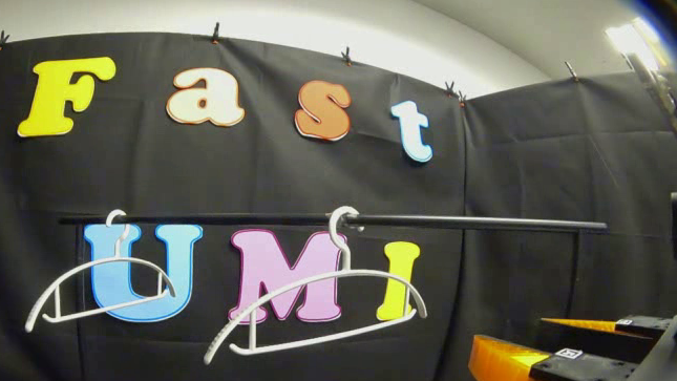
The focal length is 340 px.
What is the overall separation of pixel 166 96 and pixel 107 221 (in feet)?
2.003

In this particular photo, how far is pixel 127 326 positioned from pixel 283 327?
0.456 meters

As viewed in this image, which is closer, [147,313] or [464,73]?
[147,313]

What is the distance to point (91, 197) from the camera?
2.422 ft

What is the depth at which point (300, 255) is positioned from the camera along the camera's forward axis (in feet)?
3.236

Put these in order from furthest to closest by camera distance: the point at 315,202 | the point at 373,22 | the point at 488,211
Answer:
the point at 373,22 > the point at 488,211 > the point at 315,202

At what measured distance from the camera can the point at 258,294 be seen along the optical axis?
898mm

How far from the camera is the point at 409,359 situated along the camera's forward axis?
1.125 meters

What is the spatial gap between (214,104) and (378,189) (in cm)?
64.6

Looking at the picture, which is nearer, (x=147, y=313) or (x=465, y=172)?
(x=147, y=313)

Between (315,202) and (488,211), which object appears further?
(488,211)

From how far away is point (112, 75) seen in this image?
0.832m

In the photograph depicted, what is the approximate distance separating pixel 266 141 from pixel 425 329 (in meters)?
0.966

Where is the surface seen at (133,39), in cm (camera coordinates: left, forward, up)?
(62.3, 89.8, 63.8)

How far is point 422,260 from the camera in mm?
1213

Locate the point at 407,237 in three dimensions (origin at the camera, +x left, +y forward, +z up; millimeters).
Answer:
(-256, 1191, -180)

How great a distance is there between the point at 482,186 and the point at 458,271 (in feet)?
1.328

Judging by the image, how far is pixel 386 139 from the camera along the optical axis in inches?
50.54

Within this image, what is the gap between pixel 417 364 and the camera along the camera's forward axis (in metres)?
1.141

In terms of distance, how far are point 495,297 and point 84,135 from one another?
1.543 metres

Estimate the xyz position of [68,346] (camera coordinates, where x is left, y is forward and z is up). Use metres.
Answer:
(0.721, 0.602, -0.483)

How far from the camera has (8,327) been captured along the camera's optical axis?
0.514 meters

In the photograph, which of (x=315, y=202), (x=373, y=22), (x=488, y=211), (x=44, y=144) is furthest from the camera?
(x=373, y=22)
